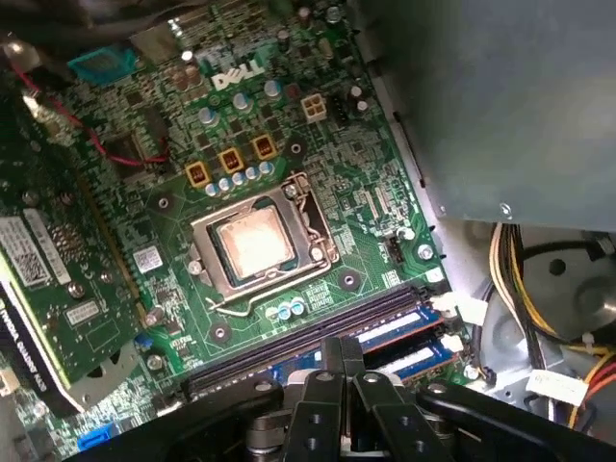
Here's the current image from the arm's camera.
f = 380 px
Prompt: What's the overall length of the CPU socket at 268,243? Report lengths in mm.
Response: approximately 72mm

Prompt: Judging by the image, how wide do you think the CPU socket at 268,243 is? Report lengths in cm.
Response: approximately 5.1cm

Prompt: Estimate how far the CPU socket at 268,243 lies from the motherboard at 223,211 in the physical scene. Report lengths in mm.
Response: approximately 28mm

